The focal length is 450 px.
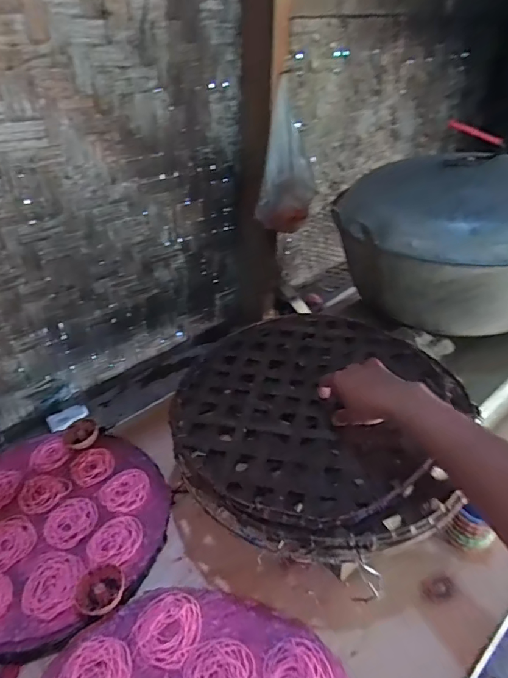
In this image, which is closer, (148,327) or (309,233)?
(148,327)

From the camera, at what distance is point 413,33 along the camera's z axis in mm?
1284

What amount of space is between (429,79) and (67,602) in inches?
64.48

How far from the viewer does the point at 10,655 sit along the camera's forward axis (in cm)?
52.4

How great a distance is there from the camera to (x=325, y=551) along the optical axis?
0.498 m

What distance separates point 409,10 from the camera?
4.004ft

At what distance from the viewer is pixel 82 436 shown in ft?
2.642

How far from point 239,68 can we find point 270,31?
10.0 centimetres

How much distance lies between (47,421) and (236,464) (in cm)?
56.3

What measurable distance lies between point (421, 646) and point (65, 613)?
43.8 centimetres

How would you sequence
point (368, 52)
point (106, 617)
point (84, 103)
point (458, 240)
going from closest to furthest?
point (106, 617), point (458, 240), point (84, 103), point (368, 52)

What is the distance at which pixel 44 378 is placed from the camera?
3.098 ft

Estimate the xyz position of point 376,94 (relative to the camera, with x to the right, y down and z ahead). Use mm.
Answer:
(352, -700, 1284)

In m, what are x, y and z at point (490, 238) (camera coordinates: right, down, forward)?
(0.351, -0.149, 0.664)

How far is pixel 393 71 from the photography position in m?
1.328

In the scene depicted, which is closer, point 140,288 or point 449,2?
point 140,288

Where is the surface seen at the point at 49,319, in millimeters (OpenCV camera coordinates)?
(-417, -39, 911)

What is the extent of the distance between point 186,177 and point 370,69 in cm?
68.6

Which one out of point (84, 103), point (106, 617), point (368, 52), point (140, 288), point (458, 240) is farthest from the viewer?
point (368, 52)

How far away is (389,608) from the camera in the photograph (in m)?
0.570

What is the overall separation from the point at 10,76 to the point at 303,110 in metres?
0.677

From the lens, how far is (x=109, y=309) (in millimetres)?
992

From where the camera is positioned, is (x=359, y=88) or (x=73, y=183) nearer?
(x=73, y=183)
